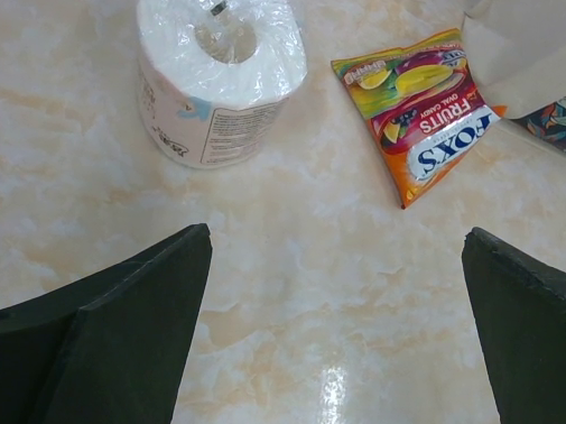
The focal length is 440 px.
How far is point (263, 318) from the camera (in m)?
0.333
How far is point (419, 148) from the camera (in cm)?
38.3
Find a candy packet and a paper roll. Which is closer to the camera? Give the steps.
Candy packet: pixel (426, 113), depth ≈ 38.5 cm
Paper roll: pixel (221, 57), depth ≈ 26.3 cm
Compare the depths: 26.3 < 38.5
Answer: paper roll
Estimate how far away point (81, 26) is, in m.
0.352
